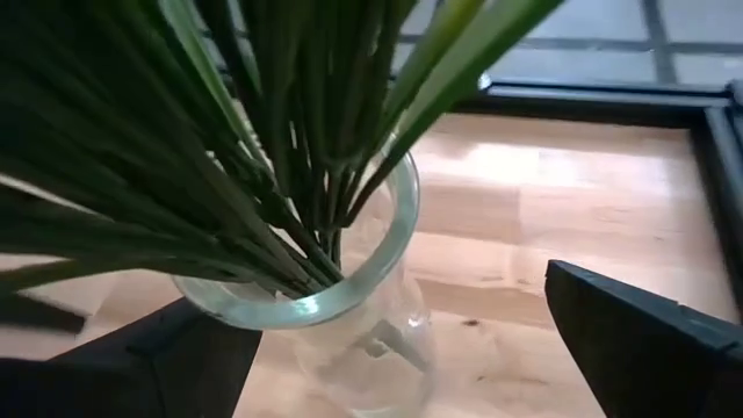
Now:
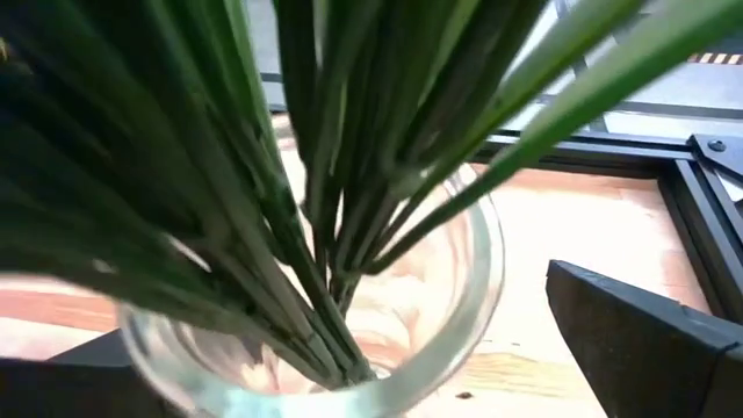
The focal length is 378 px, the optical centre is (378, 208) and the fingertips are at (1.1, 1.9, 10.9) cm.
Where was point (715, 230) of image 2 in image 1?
[736, 178]
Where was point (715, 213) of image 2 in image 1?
[739, 161]
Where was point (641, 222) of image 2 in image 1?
[663, 172]
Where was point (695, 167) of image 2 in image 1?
[731, 114]
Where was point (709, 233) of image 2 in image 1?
[730, 182]
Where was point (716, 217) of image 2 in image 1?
[739, 165]
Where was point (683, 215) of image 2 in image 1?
[708, 164]
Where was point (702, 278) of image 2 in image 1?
[719, 224]
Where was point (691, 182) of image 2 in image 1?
[718, 131]
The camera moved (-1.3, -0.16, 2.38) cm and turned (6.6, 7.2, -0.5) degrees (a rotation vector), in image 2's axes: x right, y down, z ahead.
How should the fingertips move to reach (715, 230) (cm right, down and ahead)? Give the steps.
Same point in image 1: (736, 178)
Lens distortion: small
With the camera's turn undone = (736, 178) rotated by (-6.6, -7.2, 0.5) degrees = (655, 225)
Disparity in x = 655 - 715 = -60 px
Pixels from centre = 655 - 378 = 277 px
Depth = (focal length * move right - pixels from centre * move ahead) / disparity = (378 * (-1.3) - 277 * 2.38) / (-60) = (-491.4 - 659.26) / (-60) = -1150.66 / (-60) = 19.2 cm
Right of the camera: about 17.3 cm
Down from the camera: about 1.2 cm
Offset = (right, down, depth) - fingertips = (17.3, 1.2, 19.2) - (1.1, 1.9, 10.9) = (16.2, -0.7, 8.3) cm
Would the fingertips close on that exact spot? no
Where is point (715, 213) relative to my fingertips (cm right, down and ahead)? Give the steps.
Same point in image 1: (739, 161)
Lens distortion: small
With the camera's turn undone = (739, 161) rotated by (-6.6, -7.2, 0.5) degrees = (656, 210)
Disparity in x = 656 - 715 = -59 px
Pixels from centre = 656 - 378 = 278 px
Depth = (focal length * move right - pixels from centre * move ahead) / disparity = (378 * (-1.3) - 278 * 2.38) / (-59) = (-491.4 - 661.64) / (-59) = -1153.04 / (-59) = 19.5 cm
Right of the camera: about 17.6 cm
Down from the camera: about 0.3 cm
Offset = (right, down, depth) - fingertips = (17.6, 0.3, 19.5) - (1.1, 1.9, 10.9) = (16.5, -1.6, 8.6) cm
Would the fingertips close on that exact spot? no
